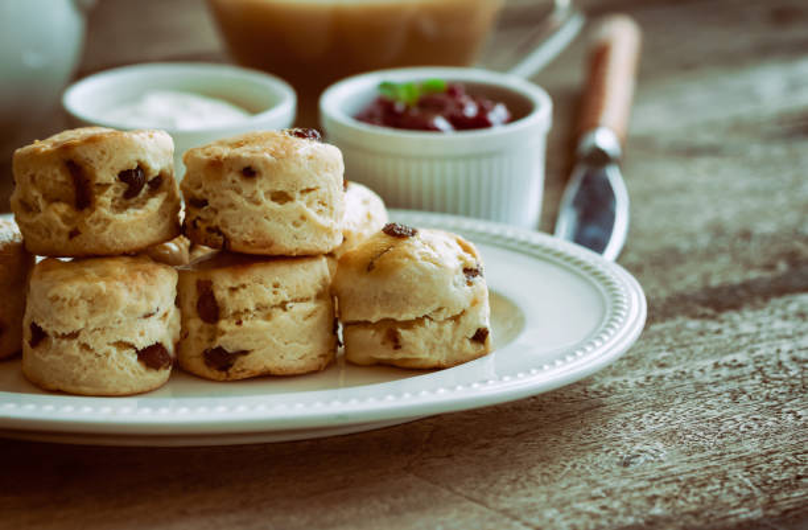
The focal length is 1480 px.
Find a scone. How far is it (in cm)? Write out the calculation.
Location: (95, 192)
Edge pixels: (11, 200), (176, 185)
Size in the image = √((176 - 11)² + (200 - 185)²) = 166 px
Actual size ≈ 4.8 cm
Depth = focal length · actual size / size in the image = 1480 · 4.8 / 166 = 42.8 cm
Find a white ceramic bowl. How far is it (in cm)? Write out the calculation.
Location: (189, 79)
Edge pixels: (65, 95), (295, 101)
Size in the image = √((295 - 65)² + (101 - 95)²) = 230 px
Actual size ≈ 9.3 cm
Depth = focal length · actual size / size in the image = 1480 · 9.3 / 230 = 59.8 cm
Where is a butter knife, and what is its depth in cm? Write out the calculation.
Location: (604, 144)
Edge pixels: (590, 247), (619, 15)
Size in the image = √((619 - 590)² + (247 - 15)²) = 234 px
Actual size ≈ 9.5 cm
Depth = focal length · actual size / size in the image = 1480 · 9.5 / 234 = 60.1 cm
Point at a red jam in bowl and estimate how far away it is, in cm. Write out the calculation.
Location: (437, 111)
Edge pixels: (355, 116), (510, 111)
Size in the image = √((510 - 355)² + (116 - 111)²) = 155 px
Actual size ≈ 5.9 cm
Depth = focal length · actual size / size in the image = 1480 · 5.9 / 155 = 56.3 cm
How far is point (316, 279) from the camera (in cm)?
44.1
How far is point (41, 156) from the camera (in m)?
0.42
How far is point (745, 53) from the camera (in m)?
0.80
